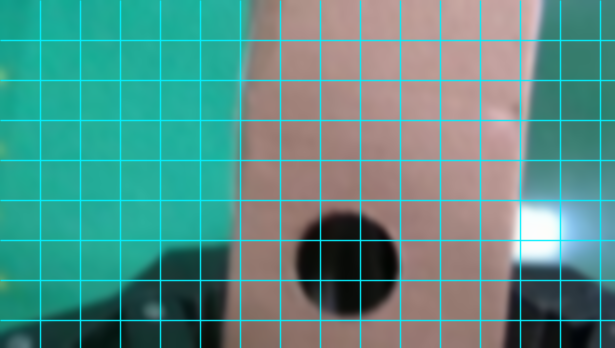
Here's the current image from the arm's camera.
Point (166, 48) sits 0.61 meters from the camera.
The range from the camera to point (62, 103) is 0.57 meters.
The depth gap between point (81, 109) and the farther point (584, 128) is 0.20 meters.
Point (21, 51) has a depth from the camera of 0.56 meters.
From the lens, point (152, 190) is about 0.59 meters away.
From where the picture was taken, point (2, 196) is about 0.54 meters away.
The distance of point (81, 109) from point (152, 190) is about 0.09 meters.
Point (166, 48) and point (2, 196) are 0.19 meters apart.
